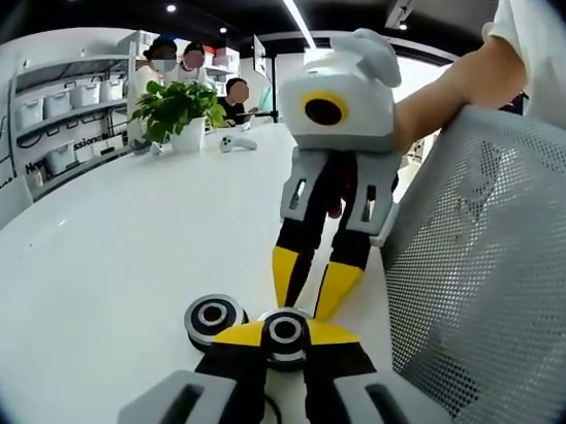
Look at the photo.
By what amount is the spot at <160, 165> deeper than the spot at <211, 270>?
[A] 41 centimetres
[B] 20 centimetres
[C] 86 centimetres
A
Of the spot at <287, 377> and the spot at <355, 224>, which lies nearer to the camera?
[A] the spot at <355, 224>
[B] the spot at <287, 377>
B
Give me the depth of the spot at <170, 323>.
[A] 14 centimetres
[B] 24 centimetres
A
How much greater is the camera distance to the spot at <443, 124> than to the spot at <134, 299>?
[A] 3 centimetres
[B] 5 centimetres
A
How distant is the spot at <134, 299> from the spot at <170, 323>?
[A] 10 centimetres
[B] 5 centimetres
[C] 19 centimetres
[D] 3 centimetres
B
